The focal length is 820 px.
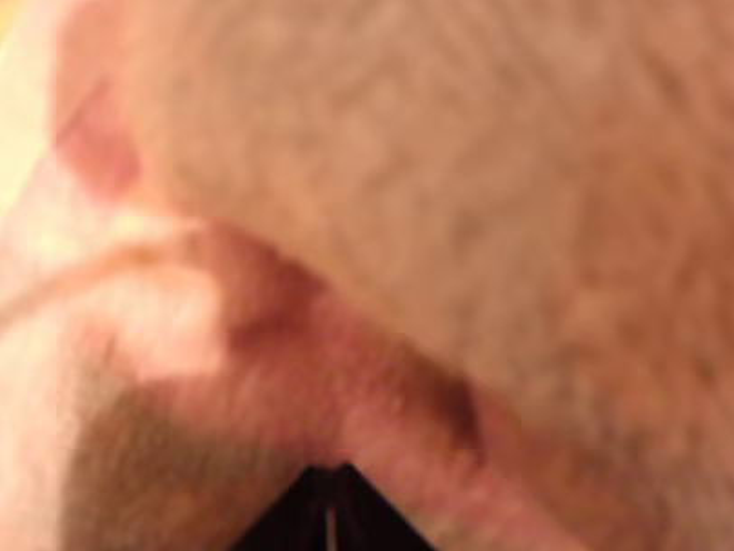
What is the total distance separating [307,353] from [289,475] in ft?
0.065

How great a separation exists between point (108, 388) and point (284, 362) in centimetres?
2.8

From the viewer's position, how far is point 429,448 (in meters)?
0.133

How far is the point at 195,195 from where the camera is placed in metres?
0.134

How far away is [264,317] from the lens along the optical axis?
0.436 ft

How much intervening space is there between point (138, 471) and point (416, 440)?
0.044m

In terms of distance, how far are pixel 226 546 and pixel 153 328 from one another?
0.117 ft

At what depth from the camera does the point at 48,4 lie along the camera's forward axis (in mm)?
144

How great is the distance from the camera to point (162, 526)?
119mm

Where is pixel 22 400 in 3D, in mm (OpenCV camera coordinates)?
(-51, 19, 118)

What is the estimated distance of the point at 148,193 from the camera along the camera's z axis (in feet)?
0.442

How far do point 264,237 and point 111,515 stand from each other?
0.050 m

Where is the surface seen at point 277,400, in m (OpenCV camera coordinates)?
(-0.014, 0.020, 0.129)

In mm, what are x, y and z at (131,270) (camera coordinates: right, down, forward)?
(-38, -1, 130)

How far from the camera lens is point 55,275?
127 millimetres

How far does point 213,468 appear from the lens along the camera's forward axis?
0.123 metres

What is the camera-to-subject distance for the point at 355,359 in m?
0.134
